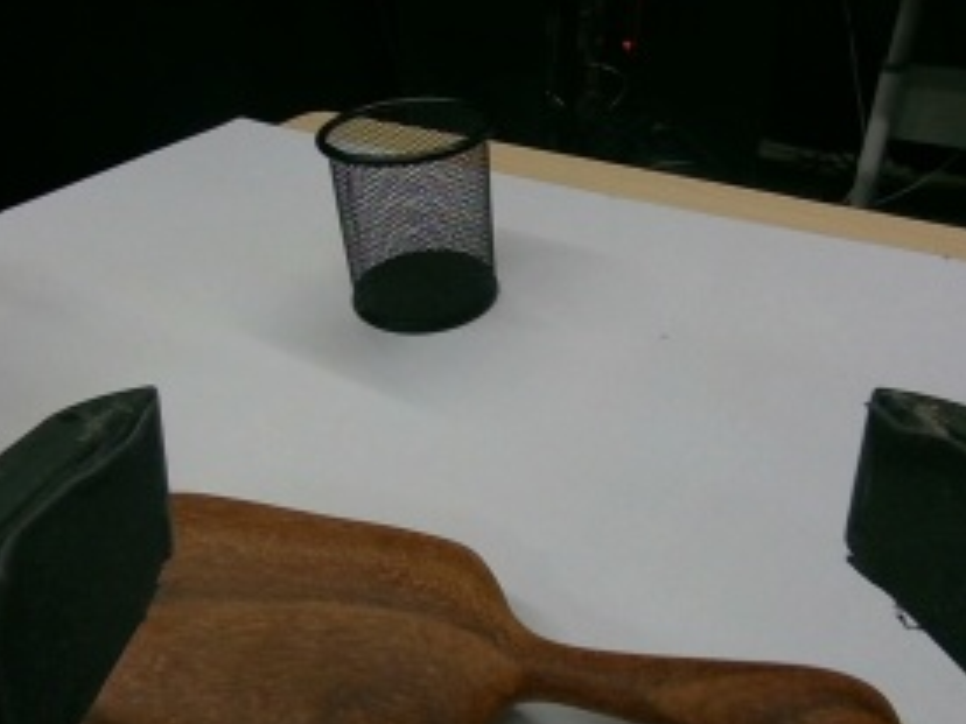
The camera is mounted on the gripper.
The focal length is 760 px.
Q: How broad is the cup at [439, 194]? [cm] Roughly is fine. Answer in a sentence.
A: The width across the cup at [439, 194] works out to 7 centimetres.
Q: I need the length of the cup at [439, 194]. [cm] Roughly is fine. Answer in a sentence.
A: From one end to the other, the cup at [439, 194] is roughly 13 centimetres.
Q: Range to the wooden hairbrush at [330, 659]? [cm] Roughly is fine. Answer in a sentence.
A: The distance from the camera to the wooden hairbrush at [330, 659] is 21 centimetres.
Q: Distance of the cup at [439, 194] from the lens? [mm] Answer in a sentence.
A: The cup at [439, 194] has a depth from the camera of 361 millimetres.
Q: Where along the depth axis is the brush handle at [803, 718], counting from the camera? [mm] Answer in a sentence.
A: The range from the camera to the brush handle at [803, 718] is 198 millimetres.
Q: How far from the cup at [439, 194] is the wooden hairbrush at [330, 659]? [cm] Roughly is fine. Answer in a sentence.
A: The direct distance between the wooden hairbrush at [330, 659] and the cup at [439, 194] works out to 23 centimetres.
